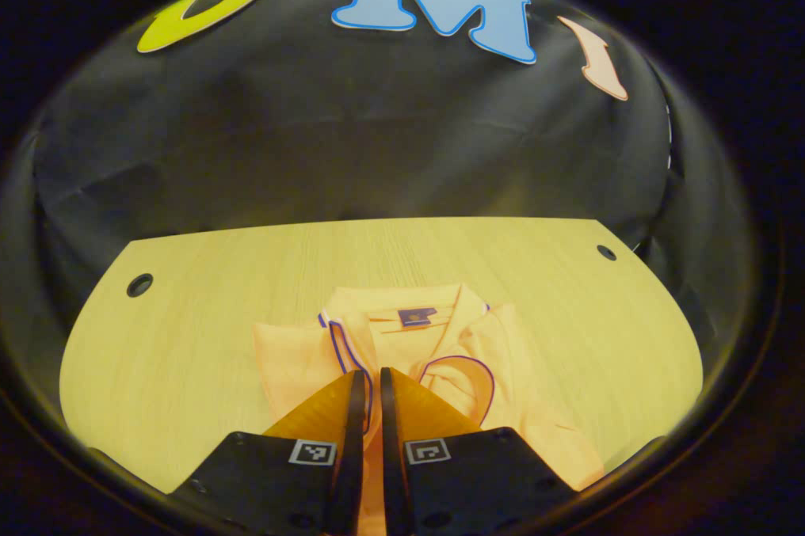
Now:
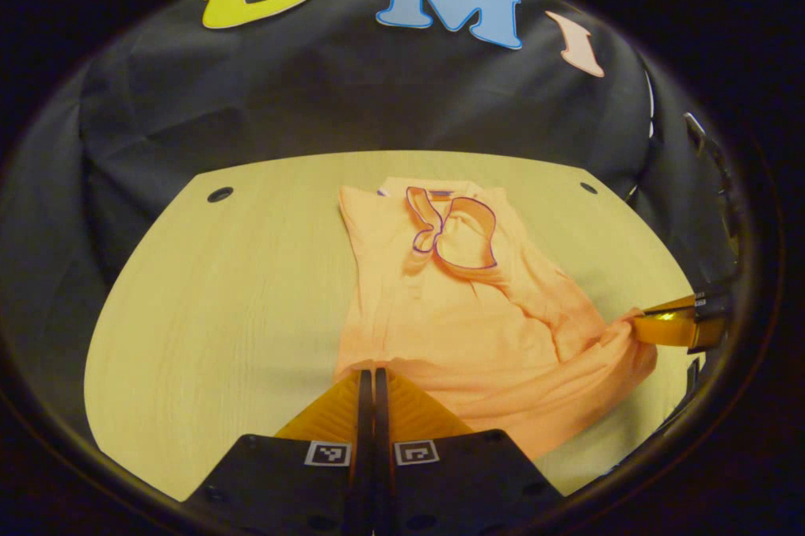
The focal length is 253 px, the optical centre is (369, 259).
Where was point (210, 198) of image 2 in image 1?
[129, 289]
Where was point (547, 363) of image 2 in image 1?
out of view
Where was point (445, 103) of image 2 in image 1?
[433, 146]
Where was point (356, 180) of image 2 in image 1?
[298, 271]
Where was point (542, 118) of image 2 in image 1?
[558, 161]
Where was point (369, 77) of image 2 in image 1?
[322, 110]
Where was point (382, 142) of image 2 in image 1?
[343, 205]
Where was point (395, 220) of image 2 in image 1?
hidden
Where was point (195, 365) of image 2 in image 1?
out of view
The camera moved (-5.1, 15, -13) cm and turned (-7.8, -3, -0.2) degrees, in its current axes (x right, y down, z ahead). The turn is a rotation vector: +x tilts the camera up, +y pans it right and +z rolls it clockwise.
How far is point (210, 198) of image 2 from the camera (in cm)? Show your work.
Match in image 1: (129, 289)
Lens distortion: too large to triangulate
Depth ≈ 41.7 cm
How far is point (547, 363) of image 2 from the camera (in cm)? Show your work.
Match in image 1: out of view, so can't triangulate
Depth ≈ 17.7 cm
